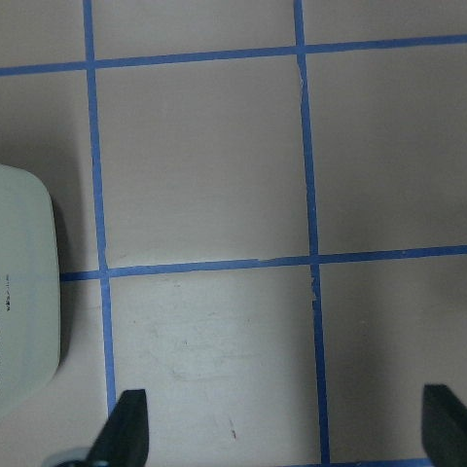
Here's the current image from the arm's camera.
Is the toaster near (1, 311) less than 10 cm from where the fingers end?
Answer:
No
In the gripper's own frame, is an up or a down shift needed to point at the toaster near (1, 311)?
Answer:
Down
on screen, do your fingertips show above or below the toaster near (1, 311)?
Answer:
Below
